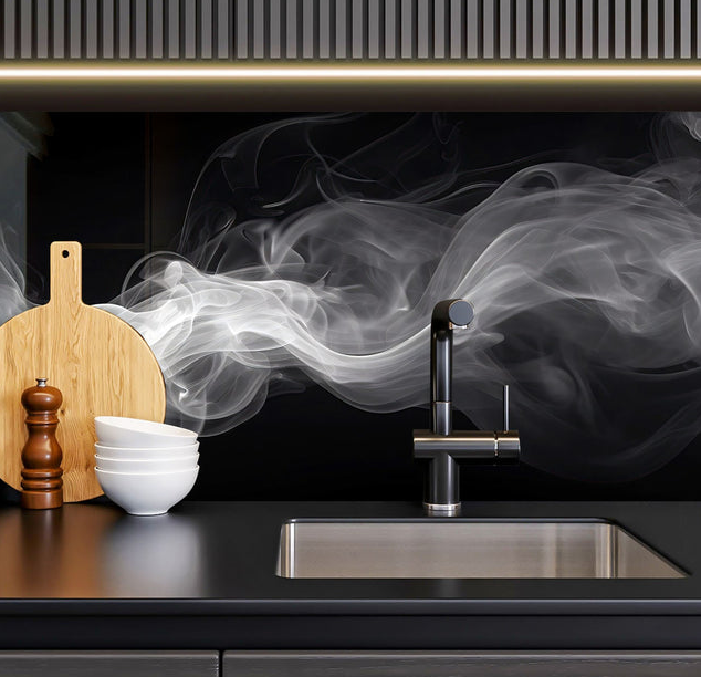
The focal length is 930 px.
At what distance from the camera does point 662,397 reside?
1700 millimetres

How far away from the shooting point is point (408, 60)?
4.23 feet

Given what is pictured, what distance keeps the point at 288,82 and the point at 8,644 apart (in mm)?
865

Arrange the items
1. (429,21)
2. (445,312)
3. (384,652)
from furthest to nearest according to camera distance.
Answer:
1. (445,312)
2. (429,21)
3. (384,652)

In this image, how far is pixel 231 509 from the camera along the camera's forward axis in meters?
1.58

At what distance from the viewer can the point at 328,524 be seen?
1545 millimetres

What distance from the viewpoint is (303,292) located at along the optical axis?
1.66m

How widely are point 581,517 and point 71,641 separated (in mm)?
867

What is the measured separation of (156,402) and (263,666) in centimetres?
71

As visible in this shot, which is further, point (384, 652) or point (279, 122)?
point (279, 122)

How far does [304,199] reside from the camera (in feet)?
5.47

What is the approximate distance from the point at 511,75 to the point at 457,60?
0.13 metres

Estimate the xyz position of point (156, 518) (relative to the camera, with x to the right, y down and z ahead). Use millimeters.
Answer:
(-313, 289, 1500)

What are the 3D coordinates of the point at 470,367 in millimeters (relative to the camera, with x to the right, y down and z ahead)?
(214, 52, 1687)

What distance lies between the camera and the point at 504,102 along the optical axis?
61.9 inches

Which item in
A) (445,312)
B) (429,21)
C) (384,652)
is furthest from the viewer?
(445,312)

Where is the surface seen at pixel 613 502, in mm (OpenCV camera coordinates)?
(462, 289, 1681)

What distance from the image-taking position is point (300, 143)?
166 cm

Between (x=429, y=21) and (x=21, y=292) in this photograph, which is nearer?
(x=429, y=21)

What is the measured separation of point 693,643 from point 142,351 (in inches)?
39.3

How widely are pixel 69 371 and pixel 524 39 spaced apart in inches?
37.2

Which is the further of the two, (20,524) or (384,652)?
(20,524)

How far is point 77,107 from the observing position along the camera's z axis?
1591 millimetres
